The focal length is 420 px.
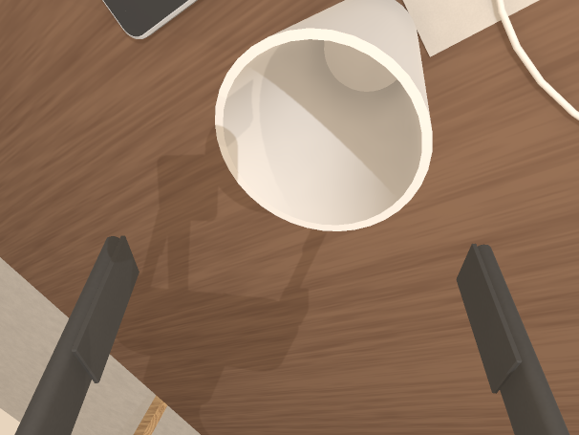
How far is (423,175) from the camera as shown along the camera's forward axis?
134mm

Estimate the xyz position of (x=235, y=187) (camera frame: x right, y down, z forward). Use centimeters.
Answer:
(-3.9, -2.2, 30.8)

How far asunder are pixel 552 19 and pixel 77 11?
0.262m

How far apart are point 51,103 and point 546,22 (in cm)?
31.7

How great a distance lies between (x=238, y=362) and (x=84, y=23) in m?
0.347

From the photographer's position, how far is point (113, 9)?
243mm

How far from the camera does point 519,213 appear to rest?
0.253 m

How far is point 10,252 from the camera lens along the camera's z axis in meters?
0.459

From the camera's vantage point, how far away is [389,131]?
18.7cm

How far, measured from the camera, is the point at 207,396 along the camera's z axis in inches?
20.85

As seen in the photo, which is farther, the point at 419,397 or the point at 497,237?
the point at 419,397

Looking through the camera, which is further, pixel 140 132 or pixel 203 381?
pixel 203 381

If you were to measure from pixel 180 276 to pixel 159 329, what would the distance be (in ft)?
0.346

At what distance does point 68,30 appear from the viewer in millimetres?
270

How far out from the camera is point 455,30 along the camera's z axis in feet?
0.668

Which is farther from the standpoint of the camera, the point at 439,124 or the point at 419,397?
the point at 419,397

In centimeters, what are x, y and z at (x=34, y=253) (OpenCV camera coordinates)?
(-26.6, 3.8, 44.6)
